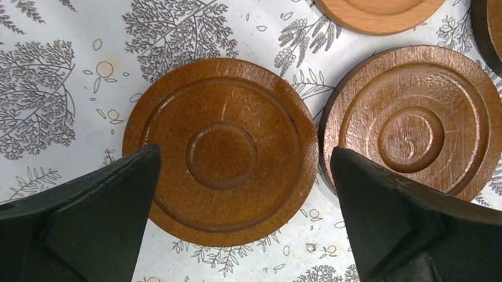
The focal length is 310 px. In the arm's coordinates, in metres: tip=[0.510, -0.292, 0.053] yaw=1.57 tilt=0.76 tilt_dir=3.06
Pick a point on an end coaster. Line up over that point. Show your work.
End coaster: at (412, 112)
Where the gripper would land: (243, 144)
Gap right in the picture ≈ 0.101 m
Gap up in the picture ≈ 0.018 m
Picture right, in the arm's axes = (cos(yaw), sin(yaw)) = (cos(1.57), sin(1.57)) = (0.001, 1.000)
Picture up, in the arm's axes = (-sin(yaw), cos(yaw)) = (-1.000, 0.001)
Move = gap right · picture right + gap up · picture up = 0.101 · (0.001, 1.000) + 0.018 · (-1.000, 0.001) = (-0.018, 0.101) m
Goal = tip + move = (0.510, -0.292) + (-0.018, 0.101) = (0.492, -0.191) m
Length of the move = √((-0.018)² + 0.101²) = 0.103 m
Lined up before the move (within 0.02 m)? 0.103 ≥ 0.02, so no
